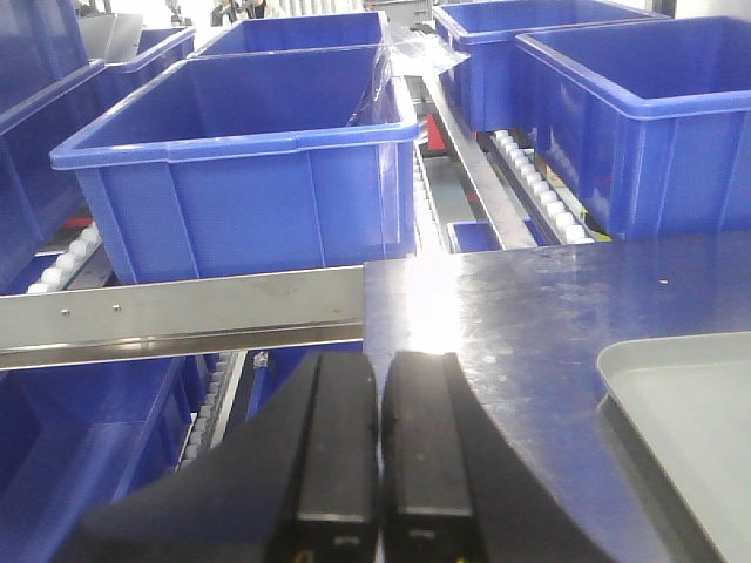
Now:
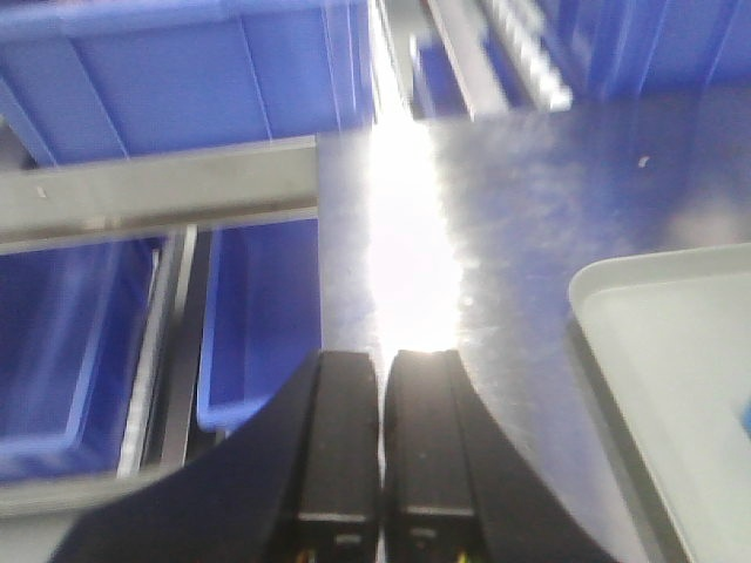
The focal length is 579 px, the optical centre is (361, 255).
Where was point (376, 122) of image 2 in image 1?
[416, 255]
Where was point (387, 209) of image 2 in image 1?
[426, 311]
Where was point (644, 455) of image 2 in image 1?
[677, 487]
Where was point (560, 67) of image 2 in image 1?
[584, 222]
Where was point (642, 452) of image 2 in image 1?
[675, 484]
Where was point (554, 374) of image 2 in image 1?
[587, 435]
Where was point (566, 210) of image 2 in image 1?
[593, 314]
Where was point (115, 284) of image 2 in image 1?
[155, 433]
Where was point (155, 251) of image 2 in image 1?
[196, 410]
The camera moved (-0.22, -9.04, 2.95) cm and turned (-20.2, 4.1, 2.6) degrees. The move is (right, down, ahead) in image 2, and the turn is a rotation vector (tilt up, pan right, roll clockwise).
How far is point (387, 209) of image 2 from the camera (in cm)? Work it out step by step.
Match in image 1: (426, 311)
Lens distortion: small
Corrected for the turn = (426, 311) rotated by (20.2, -4.1, -2.6) degrees = (383, 101)
Parallax in y = 101 - 209 = -108 px
Pixels from centre = 101 - 255 = -154 px
Depth = (focal length * move down - pixels from centre * move ahead) / parallax = (579 * (-9.04) - (-154) * 2.95) / (-108) = (-5234.16 - (-454.3)) / (-108) = -4779.86 / (-108) = 44.3 cm
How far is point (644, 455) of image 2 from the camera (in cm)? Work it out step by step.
Match in image 1: (677, 487)
Lens distortion: small
Corrected for the turn = (677, 487) rotated by (20.2, -4.1, -2.6) degrees = (611, 256)
Parallax in y = 256 - 455 = -199 px
Pixels from centre = 256 - 255 = 1 px
Depth = (focal length * move down - pixels from centre * move ahead) / parallax = (579 * (-9.04) - 1 * 2.95) / (-199) = (-5234.16 - 2.95) / (-199) = -5237.11 / (-199) = 26.3 cm
